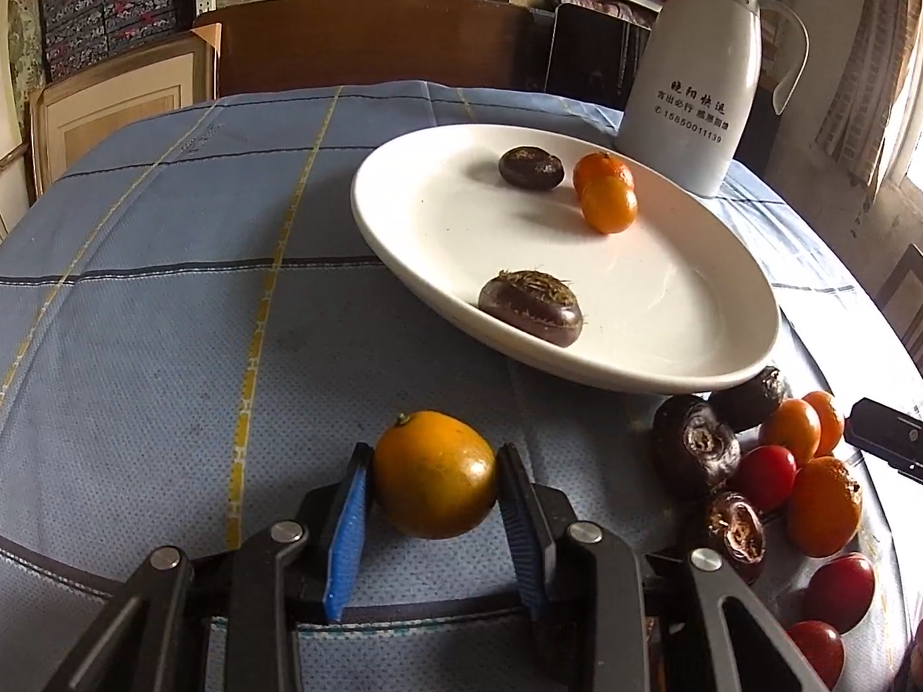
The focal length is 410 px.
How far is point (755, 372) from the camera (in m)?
0.13
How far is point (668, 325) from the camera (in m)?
0.19
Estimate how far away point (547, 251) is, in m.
0.22
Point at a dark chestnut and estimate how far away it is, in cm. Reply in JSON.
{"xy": [526, 167], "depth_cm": 25.8}
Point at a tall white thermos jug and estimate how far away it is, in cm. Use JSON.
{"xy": [700, 65], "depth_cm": 26.2}
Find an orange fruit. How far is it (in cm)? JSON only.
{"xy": [434, 468], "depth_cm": 10.2}
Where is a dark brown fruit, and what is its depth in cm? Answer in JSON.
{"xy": [534, 303], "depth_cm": 14.3}
